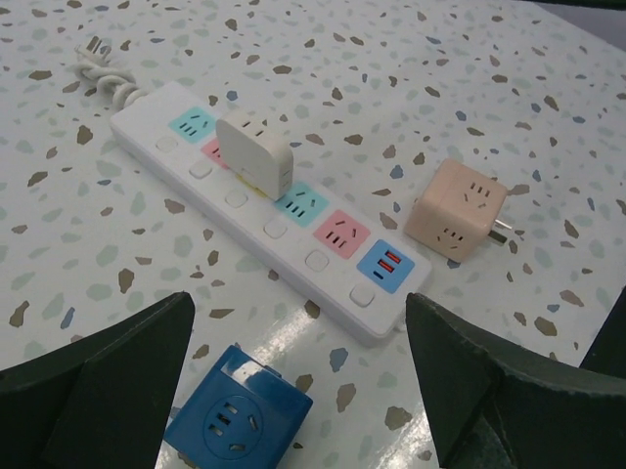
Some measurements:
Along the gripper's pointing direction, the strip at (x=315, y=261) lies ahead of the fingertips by 9.6 cm.
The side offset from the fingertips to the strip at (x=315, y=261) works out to 0.6 cm to the right.
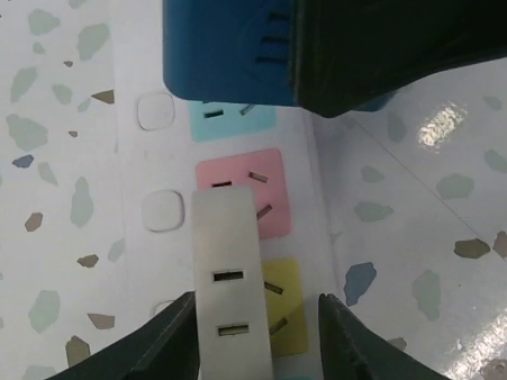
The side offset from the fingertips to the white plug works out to 0.4 cm to the left.
